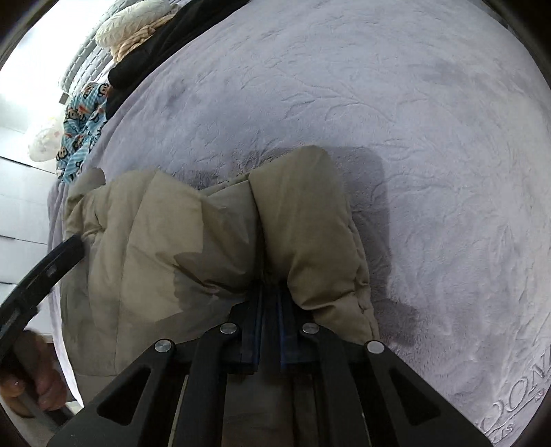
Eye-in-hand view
Query: At what distance from the camera does the point at 355,211 appear (cm)? Reply in plain English.
Result: About 12.3cm from the camera.
Query: What's the camera depth reading for the point at 227,101 (cm)? Reply in plain English.
Result: The depth is 19.2cm.
Query: Which would the camera see as farther away: the point at 261,53 or the point at 320,112? Reply in plain English.
Result: The point at 261,53 is the more distant one.
